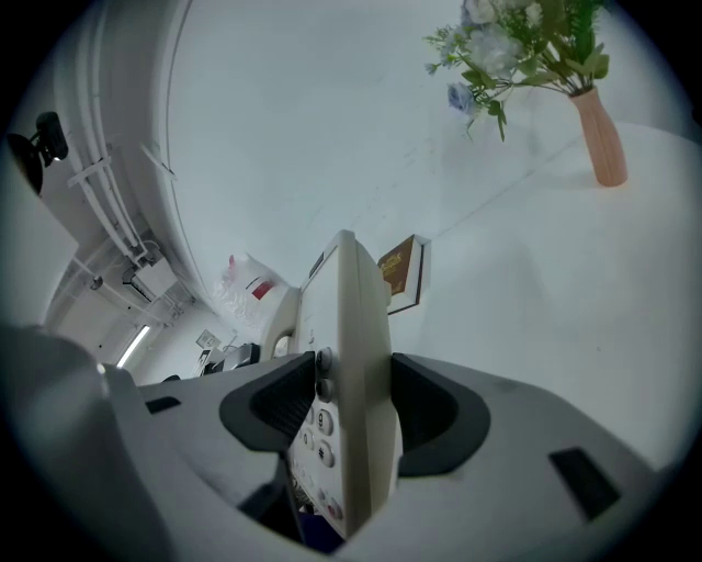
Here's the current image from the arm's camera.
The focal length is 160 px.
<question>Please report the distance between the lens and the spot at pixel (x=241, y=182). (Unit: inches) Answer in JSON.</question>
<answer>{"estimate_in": 21.1}</answer>
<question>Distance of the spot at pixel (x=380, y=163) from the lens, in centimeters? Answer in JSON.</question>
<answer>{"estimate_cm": 34.8}</answer>
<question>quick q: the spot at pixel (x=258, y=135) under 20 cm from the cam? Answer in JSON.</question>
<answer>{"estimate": false}</answer>
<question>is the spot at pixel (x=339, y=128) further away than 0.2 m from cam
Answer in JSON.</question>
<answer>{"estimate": true}</answer>
